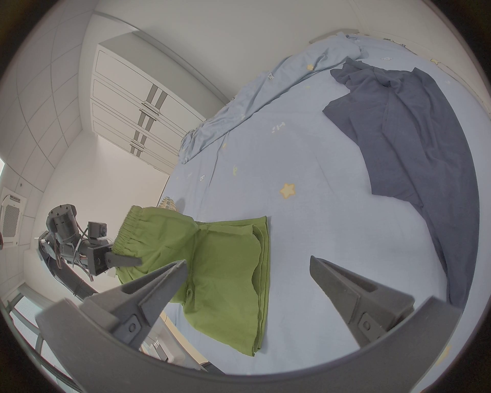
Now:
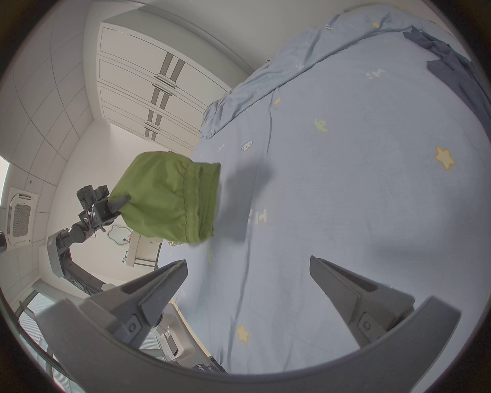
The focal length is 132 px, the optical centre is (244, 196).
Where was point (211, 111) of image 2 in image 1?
[187, 140]
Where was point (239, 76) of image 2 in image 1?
[215, 105]
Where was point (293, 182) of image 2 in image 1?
[214, 205]
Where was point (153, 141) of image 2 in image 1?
[137, 157]
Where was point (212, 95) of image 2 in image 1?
[190, 124]
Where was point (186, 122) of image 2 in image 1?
[168, 144]
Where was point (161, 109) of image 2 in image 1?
[146, 131]
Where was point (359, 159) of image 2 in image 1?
[241, 193]
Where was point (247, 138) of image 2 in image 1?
[203, 172]
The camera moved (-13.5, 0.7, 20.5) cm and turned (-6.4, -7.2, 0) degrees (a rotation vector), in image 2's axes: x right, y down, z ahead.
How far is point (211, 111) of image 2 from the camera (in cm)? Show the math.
Match in image 1: (187, 140)
Lens distortion: too large to triangulate
Depth by eye ~ 88.7 cm
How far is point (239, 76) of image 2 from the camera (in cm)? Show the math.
Match in image 1: (215, 105)
Lens distortion: too large to triangulate
Depth by eye ~ 103.9 cm
